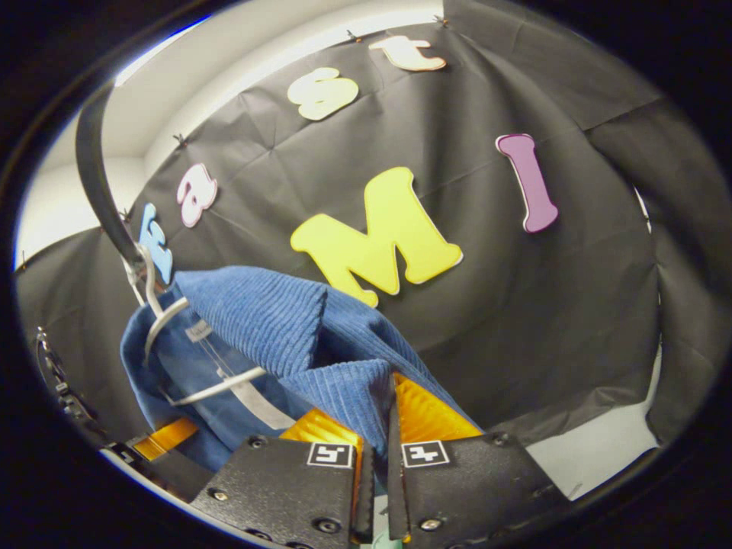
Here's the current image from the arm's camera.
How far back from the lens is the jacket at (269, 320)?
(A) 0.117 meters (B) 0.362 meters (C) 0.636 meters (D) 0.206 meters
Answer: (A) 0.117 meters
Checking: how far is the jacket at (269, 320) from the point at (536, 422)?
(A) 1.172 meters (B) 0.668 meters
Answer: (A) 1.172 meters
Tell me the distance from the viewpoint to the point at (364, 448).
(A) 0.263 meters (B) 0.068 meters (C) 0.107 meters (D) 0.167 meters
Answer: (B) 0.068 meters
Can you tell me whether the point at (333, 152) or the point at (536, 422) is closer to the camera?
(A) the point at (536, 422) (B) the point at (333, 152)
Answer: (B) the point at (333, 152)
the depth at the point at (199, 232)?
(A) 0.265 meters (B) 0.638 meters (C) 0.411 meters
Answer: (B) 0.638 meters
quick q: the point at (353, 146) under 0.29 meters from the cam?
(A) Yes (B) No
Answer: (B) No
